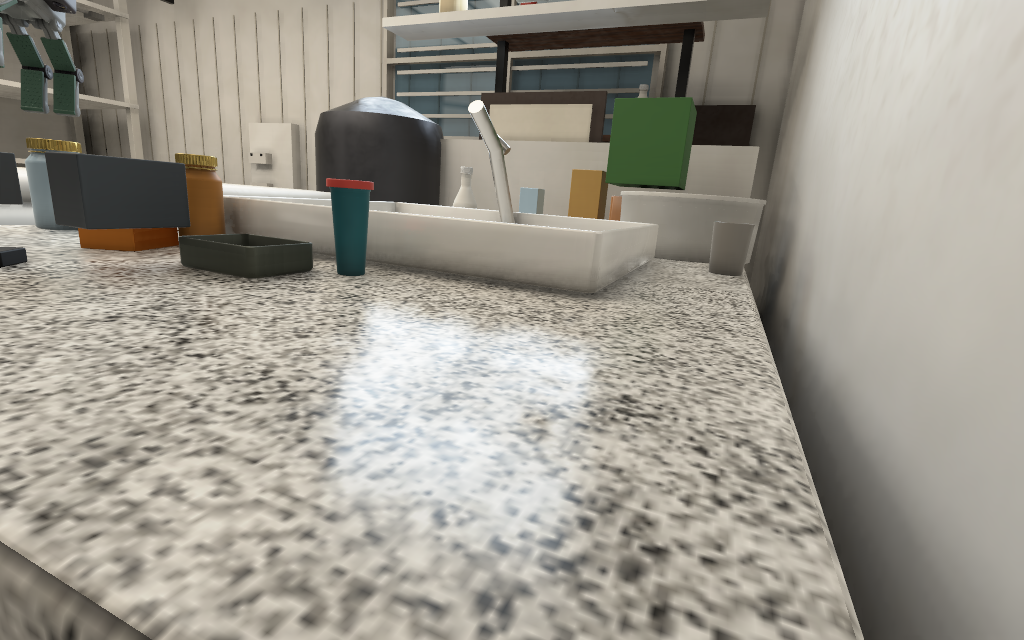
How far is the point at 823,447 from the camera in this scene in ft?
1.674

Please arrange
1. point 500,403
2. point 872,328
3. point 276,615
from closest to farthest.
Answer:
point 276,615, point 500,403, point 872,328

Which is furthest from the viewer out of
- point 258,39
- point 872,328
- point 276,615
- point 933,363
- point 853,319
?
point 258,39

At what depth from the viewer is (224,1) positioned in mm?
2825

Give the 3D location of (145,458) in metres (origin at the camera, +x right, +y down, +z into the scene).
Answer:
(-0.136, 0.051, 0.178)

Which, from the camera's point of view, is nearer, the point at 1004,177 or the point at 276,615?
the point at 276,615

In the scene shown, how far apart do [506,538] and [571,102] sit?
1650 millimetres

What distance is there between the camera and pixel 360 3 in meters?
2.470

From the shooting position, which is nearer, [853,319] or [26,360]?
[26,360]

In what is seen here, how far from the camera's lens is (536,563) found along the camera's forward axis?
141mm

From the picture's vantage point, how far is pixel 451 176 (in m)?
1.790

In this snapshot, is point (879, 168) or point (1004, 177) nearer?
point (1004, 177)

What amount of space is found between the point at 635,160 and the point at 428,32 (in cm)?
109.5

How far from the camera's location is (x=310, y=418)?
21.8cm

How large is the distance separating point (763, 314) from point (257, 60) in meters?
3.035

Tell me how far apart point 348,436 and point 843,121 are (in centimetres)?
82.0

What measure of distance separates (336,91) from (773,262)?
240.6 centimetres

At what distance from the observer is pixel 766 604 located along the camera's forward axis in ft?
0.433

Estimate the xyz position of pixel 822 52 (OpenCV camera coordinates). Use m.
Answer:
(0.681, -0.587, 1.054)

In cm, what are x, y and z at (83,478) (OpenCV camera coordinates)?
(-14.6, 5.4, 16.4)

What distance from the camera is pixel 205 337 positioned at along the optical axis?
316mm

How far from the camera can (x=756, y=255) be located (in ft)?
6.308

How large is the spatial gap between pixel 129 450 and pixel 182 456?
21 millimetres
